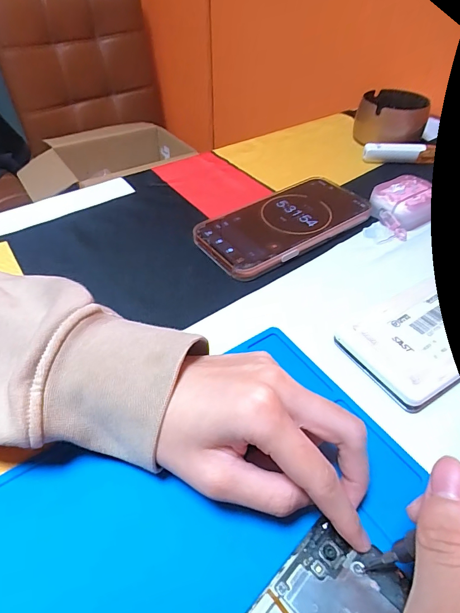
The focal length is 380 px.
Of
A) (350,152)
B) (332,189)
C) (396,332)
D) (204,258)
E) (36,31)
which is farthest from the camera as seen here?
(36,31)

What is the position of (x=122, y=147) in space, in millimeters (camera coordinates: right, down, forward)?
(-277, -409, 985)

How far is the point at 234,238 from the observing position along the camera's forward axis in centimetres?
33.7

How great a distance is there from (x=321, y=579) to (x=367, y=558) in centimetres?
2.2

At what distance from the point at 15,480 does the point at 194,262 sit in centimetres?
20.4

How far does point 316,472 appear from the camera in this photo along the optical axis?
6.32 inches

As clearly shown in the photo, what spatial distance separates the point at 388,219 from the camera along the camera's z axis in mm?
363

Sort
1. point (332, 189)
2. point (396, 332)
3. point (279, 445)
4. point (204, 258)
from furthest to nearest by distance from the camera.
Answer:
point (332, 189) > point (204, 258) > point (396, 332) > point (279, 445)

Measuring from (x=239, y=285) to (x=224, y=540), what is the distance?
18.0 centimetres

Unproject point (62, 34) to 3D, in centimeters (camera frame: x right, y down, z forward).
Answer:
(-43.3, -70.5, 99.0)

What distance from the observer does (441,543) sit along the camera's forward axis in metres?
0.119

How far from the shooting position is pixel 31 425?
0.178 m

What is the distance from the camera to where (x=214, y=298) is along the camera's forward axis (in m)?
0.300

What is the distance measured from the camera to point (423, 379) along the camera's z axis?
0.760ft

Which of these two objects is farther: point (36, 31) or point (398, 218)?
point (36, 31)

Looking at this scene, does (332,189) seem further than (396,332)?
Yes

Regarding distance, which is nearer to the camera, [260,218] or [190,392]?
[190,392]

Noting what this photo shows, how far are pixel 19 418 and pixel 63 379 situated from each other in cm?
2.5

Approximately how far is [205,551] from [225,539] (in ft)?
0.036

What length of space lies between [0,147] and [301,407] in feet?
4.185

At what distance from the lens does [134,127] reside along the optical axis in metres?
1.015

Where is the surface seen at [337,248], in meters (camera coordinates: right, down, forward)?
(0.097, -0.052, 0.345)

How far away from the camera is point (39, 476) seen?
20.3cm
